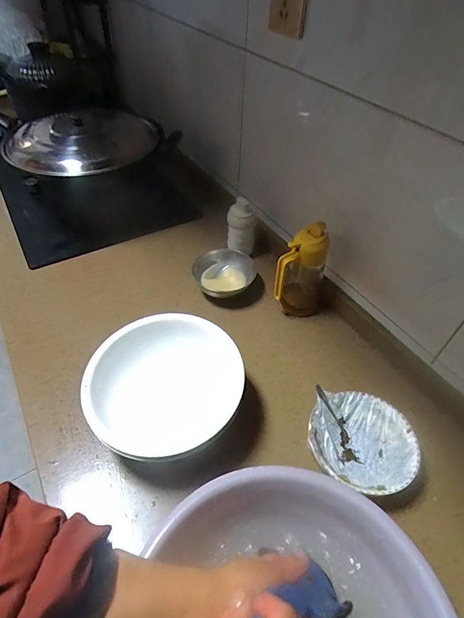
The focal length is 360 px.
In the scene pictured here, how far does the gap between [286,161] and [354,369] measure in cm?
63.1

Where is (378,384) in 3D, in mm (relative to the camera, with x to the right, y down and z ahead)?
(258, 133, 642)

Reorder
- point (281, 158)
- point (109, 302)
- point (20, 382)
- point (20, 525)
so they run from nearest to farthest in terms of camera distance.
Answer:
point (20, 525), point (20, 382), point (109, 302), point (281, 158)

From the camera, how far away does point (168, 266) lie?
848 mm

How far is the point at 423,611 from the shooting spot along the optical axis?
0.353m

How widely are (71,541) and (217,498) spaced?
18.3cm

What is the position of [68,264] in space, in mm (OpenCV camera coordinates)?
(-368, -100, 821)

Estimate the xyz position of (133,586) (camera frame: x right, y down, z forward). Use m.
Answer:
(-0.074, 0.207, 0.271)

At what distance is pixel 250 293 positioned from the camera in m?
0.742

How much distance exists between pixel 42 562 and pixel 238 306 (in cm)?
55.1

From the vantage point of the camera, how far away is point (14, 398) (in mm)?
1427

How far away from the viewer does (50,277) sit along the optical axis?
2.632 feet

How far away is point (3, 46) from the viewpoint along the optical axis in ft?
4.076

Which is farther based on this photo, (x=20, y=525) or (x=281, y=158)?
(x=281, y=158)

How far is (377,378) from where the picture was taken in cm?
64.8

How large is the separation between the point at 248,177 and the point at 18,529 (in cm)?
93.7

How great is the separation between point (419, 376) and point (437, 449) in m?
0.127

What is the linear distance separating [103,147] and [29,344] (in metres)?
0.463

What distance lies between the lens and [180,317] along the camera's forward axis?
583 mm

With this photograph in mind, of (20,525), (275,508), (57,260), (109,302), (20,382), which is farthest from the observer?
(57,260)

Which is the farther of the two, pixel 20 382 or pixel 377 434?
pixel 20 382

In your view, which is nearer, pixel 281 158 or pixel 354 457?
pixel 354 457

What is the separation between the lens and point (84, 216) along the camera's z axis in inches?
40.70
